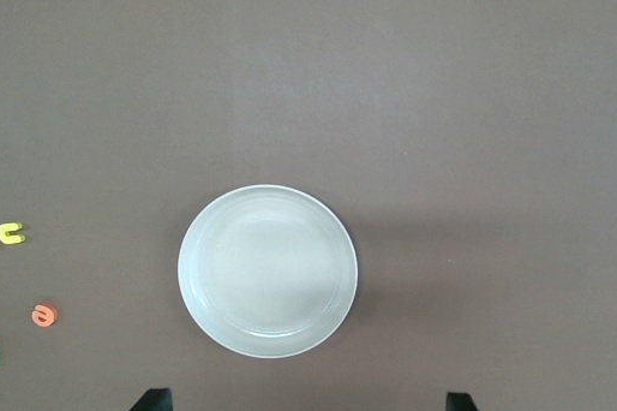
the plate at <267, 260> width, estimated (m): 0.199
